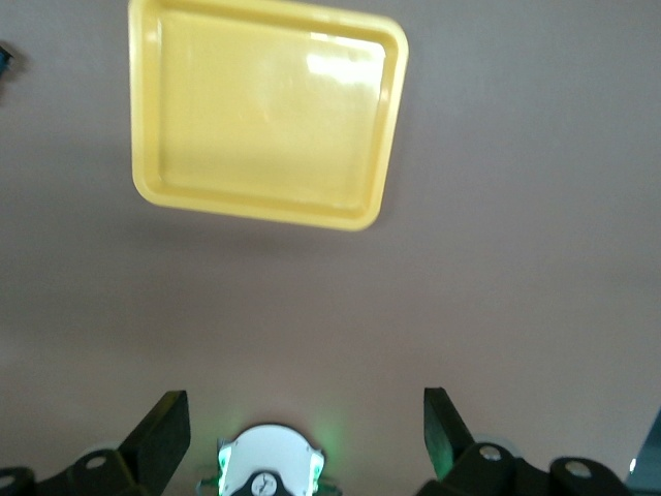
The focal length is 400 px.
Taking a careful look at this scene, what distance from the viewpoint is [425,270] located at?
599 mm

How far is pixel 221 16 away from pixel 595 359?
2.471 feet

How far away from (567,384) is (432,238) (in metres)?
0.36

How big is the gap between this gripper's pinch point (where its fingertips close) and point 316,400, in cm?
54.9

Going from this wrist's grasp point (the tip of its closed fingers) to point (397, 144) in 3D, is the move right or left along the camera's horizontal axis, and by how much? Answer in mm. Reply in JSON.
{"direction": "right", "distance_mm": 97}

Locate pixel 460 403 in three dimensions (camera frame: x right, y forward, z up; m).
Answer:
(0.218, 0.681, -0.263)

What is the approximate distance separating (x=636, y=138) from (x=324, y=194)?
0.43 metres

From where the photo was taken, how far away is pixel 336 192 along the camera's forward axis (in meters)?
0.56

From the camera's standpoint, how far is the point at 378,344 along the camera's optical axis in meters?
0.64

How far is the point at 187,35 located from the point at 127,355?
48.9 centimetres

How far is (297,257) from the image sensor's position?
0.59 metres

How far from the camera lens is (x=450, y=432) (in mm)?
115

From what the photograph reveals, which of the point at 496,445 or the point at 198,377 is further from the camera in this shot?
the point at 198,377

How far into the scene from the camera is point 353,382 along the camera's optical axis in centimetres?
66.5

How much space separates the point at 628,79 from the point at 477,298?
0.35 m

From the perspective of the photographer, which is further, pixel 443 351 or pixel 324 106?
pixel 443 351

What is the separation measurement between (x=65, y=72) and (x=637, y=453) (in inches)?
43.13

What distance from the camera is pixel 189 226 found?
0.57 metres

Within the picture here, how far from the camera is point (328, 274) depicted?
1.968 ft

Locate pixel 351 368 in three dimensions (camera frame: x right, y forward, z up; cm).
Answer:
(3.1, 65.6, -19.5)

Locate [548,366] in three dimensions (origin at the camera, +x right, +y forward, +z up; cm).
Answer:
(35.8, 65.7, -19.3)

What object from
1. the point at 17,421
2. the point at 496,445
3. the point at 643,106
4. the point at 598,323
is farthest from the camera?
the point at 17,421

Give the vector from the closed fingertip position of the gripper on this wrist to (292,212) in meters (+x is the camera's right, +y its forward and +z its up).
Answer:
(-0.044, 0.384, 0.111)

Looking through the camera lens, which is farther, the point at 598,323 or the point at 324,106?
the point at 598,323

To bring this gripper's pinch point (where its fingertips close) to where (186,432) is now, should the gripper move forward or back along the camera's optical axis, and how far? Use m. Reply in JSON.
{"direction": "back", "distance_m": 0.020}

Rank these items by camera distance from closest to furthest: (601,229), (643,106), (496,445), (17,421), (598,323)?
1. (496,445)
2. (643,106)
3. (601,229)
4. (598,323)
5. (17,421)

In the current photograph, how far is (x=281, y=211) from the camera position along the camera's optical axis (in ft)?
1.79
